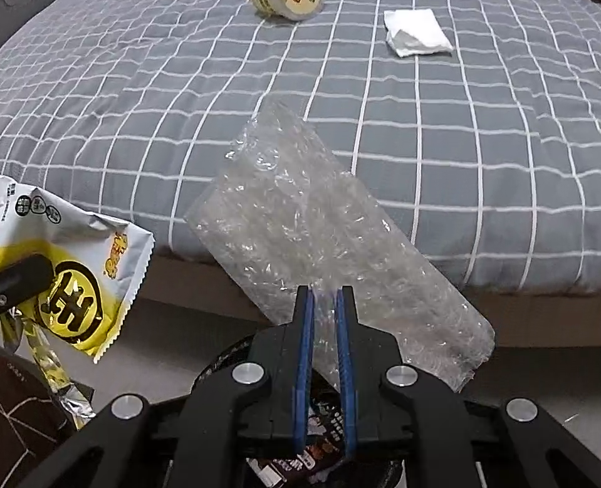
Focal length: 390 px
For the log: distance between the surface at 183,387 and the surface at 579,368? Around 822 millimeters
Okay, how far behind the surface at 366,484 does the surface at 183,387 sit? Around 322 millimeters
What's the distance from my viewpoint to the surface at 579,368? Around 617 millimeters
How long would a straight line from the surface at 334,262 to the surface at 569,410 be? Around 753 millimeters
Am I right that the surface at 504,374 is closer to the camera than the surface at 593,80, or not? No
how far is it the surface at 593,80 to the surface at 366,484 Around 572 millimeters
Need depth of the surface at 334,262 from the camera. Around 148 millimeters
